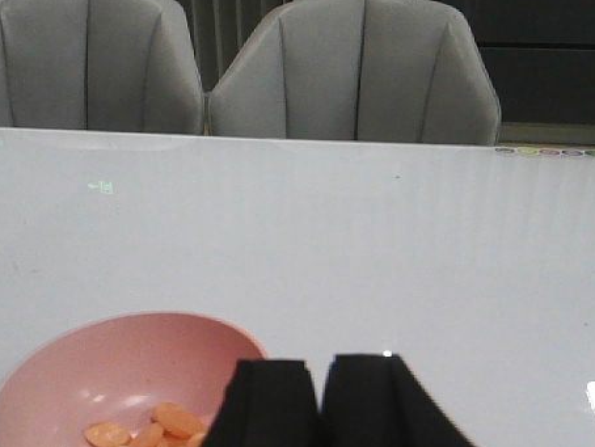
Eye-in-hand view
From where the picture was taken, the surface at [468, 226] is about 63 cm away.
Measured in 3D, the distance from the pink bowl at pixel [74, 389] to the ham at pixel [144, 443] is 5 cm.
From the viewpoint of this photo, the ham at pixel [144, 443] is 34 cm away.
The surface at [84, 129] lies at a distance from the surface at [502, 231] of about 87 cm.
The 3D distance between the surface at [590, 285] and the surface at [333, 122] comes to 69 cm.
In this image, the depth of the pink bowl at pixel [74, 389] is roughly 36 cm.
